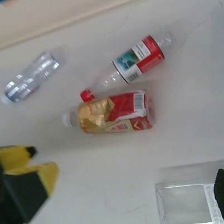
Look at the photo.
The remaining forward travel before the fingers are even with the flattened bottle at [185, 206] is 17cm.
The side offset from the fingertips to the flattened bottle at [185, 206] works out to 12cm to the right.
